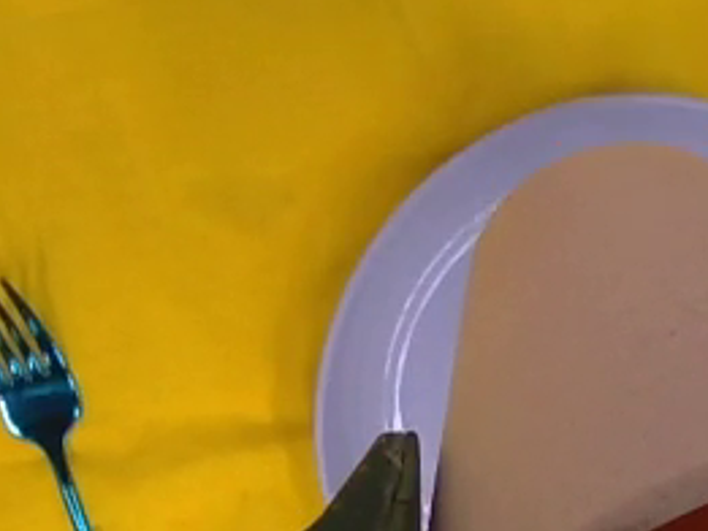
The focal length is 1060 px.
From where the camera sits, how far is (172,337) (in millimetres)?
334

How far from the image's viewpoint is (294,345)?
33.8cm

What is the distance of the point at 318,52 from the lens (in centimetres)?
32.5

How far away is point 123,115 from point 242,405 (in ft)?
0.32

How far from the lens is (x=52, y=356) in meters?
0.33

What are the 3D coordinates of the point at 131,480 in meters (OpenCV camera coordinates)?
(-0.070, 0.069, 0.341)

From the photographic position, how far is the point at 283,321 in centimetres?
33.7

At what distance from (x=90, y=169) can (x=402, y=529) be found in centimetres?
24.0

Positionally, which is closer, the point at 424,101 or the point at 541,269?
the point at 541,269

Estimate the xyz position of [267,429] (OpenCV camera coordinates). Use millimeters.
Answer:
(-27, 53, 342)

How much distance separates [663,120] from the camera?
317mm

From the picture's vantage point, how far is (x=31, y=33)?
31.7 centimetres

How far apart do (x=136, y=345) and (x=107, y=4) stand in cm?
10.2

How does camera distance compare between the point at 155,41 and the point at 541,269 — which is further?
the point at 155,41

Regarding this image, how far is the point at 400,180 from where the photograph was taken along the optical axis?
33.3cm

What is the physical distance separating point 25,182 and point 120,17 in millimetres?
56

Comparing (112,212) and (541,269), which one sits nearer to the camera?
(541,269)

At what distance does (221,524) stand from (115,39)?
0.15m

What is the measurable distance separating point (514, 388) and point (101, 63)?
23.4 cm

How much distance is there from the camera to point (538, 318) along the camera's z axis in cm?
13.3

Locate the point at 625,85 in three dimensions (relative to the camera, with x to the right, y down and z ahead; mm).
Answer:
(87, -57, 334)
